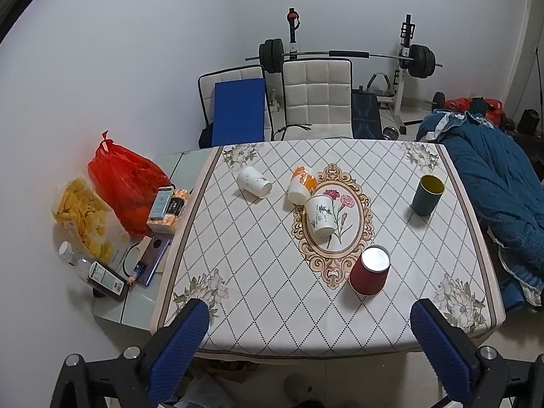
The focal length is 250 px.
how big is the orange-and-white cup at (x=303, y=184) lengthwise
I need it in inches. 3.9
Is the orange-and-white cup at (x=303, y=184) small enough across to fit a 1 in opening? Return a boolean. false
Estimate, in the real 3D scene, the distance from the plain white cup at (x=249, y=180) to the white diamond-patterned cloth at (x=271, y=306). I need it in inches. 13.7
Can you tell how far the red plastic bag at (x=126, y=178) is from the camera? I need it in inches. 22.6
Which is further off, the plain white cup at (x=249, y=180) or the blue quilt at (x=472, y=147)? blue quilt
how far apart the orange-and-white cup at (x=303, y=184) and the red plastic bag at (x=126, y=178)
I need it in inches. 20.7
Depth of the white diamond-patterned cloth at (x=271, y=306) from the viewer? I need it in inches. 20.6
